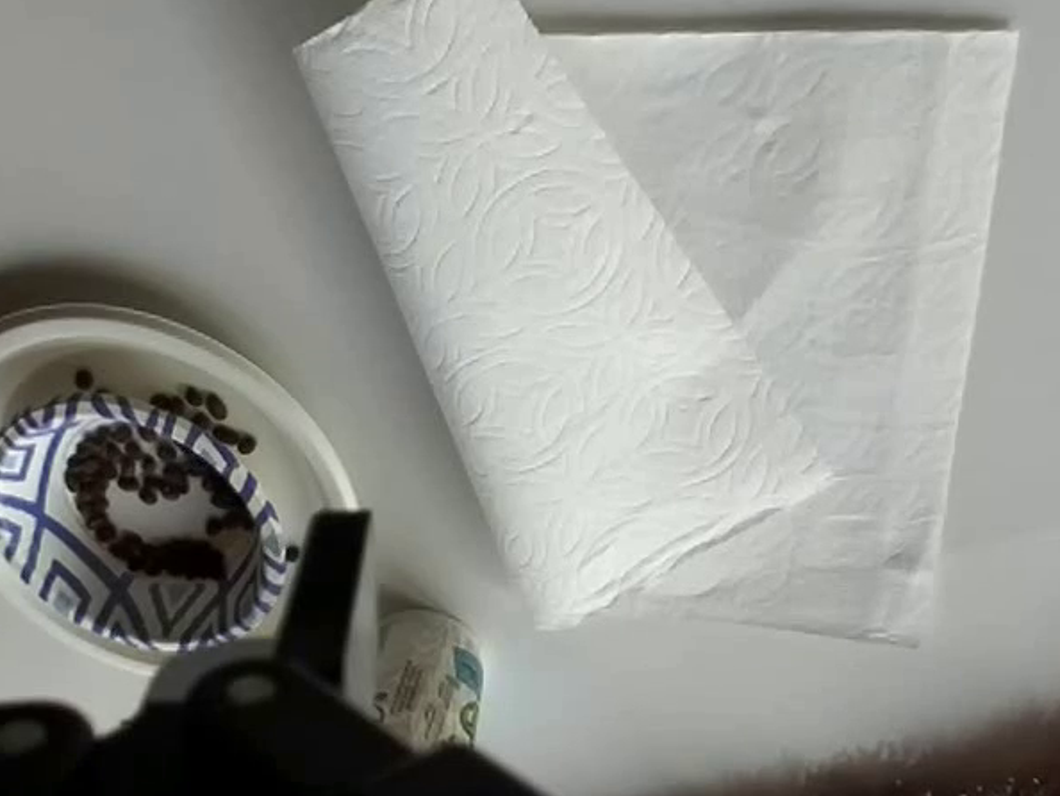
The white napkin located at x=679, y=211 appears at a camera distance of 51.2 cm.
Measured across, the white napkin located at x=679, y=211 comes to 23.3 cm.
